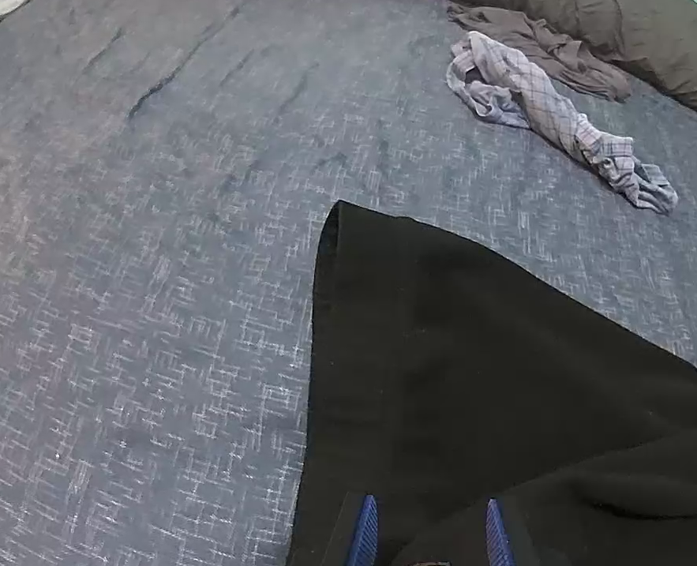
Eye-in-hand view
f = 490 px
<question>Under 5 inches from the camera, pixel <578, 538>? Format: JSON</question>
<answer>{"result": false}</answer>
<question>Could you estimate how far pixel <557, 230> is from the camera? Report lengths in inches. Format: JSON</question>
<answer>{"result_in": 16.5}</answer>
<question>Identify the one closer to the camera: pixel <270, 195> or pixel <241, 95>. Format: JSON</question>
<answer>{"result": "pixel <270, 195>"}</answer>
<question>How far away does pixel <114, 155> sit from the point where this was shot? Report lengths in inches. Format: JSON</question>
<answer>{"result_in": 15.4}</answer>
